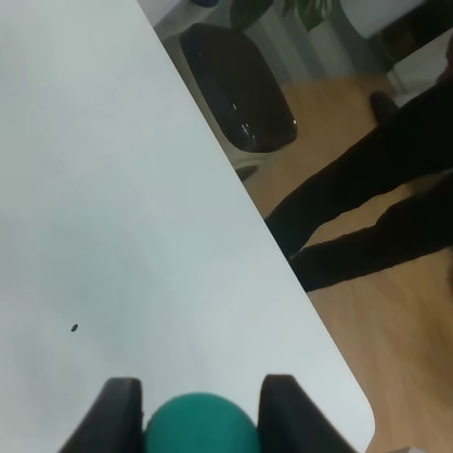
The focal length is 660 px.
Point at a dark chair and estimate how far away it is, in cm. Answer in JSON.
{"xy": [241, 91], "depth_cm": 143.1}
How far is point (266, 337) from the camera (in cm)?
59.5
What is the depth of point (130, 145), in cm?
56.5
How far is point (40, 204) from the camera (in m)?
0.455
